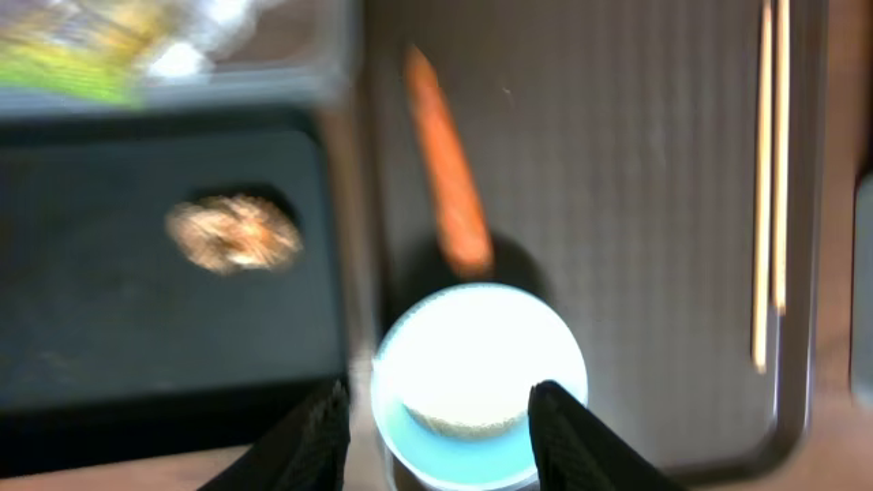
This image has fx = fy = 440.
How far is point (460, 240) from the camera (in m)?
0.271
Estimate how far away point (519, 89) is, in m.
0.276
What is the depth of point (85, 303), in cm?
26.6
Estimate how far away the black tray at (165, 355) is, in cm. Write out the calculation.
Actual span ≈ 20.7 cm
Edges: (154, 116), (175, 451)
Span in the image = √((175 − 154)² + (451 − 116)²) = 336 px
Distance from the camera = focal length × actual span ÷ span in the image = 440 × 20.7 ÷ 336 = 27.1 cm
